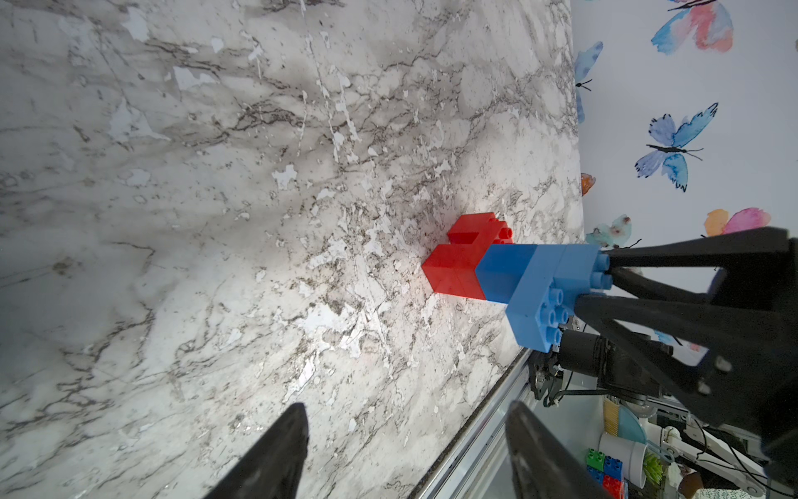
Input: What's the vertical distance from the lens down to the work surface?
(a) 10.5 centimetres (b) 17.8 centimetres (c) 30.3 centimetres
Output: (b) 17.8 centimetres
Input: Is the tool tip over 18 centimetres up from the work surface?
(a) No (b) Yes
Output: (a) No
